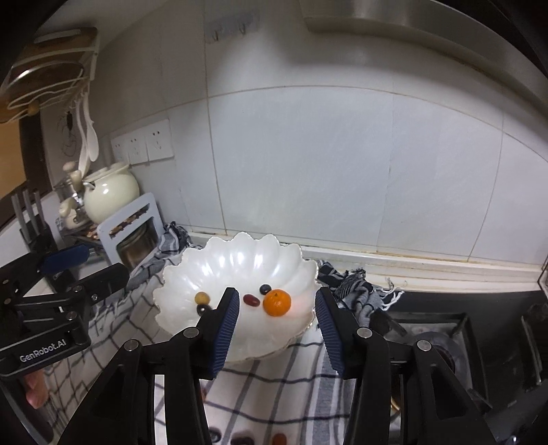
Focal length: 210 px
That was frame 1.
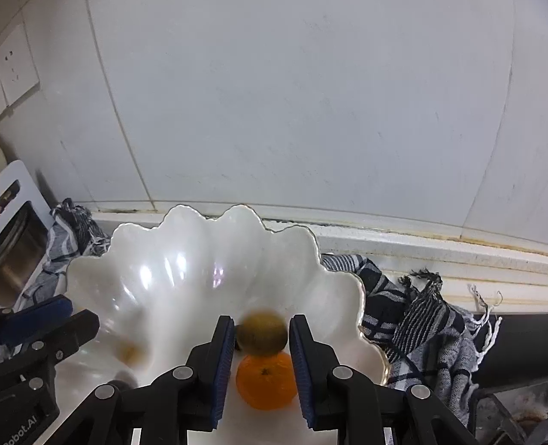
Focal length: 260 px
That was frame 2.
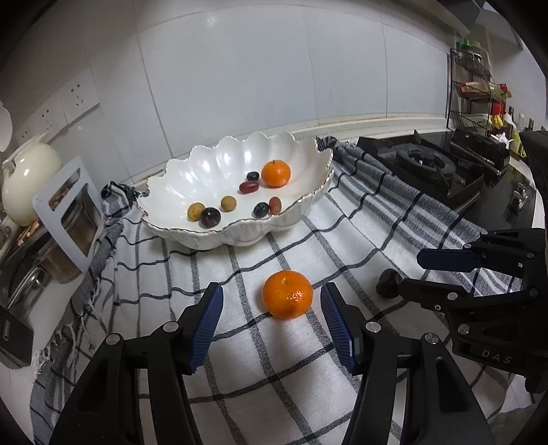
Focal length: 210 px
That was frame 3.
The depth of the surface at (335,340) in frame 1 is 78 mm.
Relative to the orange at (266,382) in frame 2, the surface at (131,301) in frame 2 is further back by 71 mm.
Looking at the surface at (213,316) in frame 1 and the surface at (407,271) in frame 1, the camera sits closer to the surface at (213,316) in frame 1.
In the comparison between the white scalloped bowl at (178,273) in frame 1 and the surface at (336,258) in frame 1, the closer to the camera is the white scalloped bowl at (178,273) in frame 1.
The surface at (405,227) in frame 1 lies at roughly 361 mm from the camera.
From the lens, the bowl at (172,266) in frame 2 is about 241 mm away.
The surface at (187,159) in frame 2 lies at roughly 235 mm from the camera.
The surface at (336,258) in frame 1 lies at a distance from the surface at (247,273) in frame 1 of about 186 mm.
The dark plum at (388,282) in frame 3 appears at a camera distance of 168 mm.
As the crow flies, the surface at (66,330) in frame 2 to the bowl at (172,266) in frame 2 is 146 mm.
